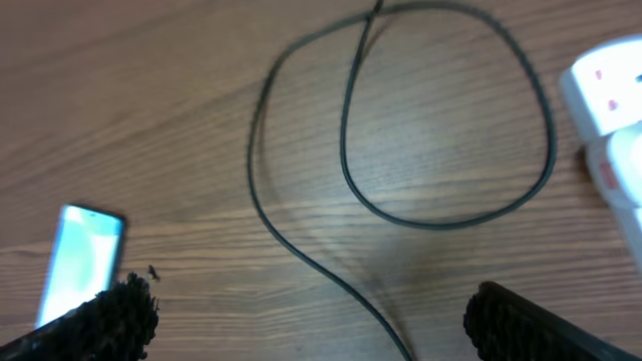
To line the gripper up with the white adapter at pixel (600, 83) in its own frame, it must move 3.9 cm up.
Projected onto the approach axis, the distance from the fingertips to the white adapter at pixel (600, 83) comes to 15.6 cm.
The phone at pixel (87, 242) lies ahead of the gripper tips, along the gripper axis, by 19.5 cm.
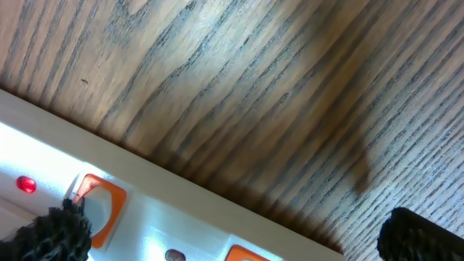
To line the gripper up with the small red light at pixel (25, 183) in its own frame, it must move 0.8 cm up.
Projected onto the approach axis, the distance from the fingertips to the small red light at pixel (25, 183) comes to 0.8 cm.
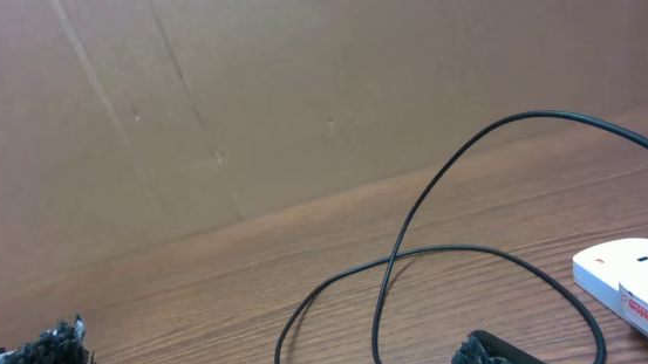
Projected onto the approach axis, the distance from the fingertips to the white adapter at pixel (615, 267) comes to 16.6 cm.
